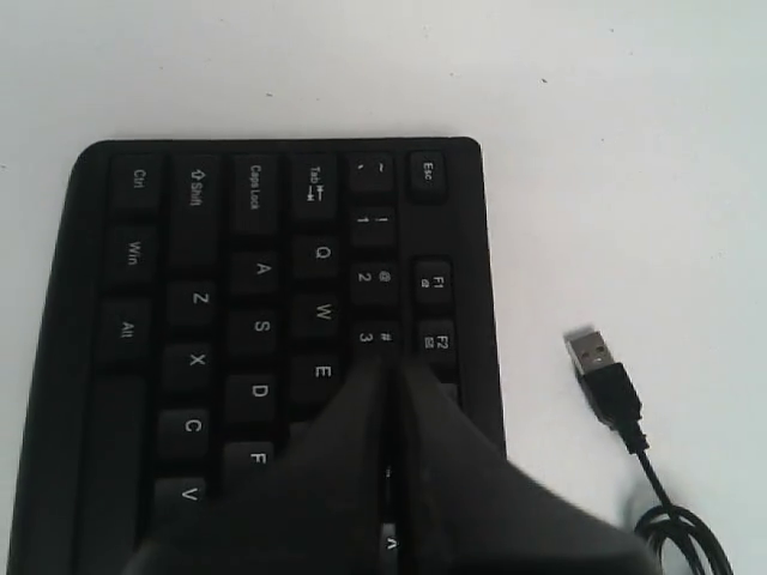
(1) How much do I need to move up or down, in my own frame, to center the gripper on the keyboard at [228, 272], in mm? Digits only. Count up as positive.
Solution: +6
(2) The keyboard sits on which side of the fingers, left or right?
Solution: left
(3) how far forward must the claw go to be level with the keyboard
Give it in mm. Digits only.
Solution: 74
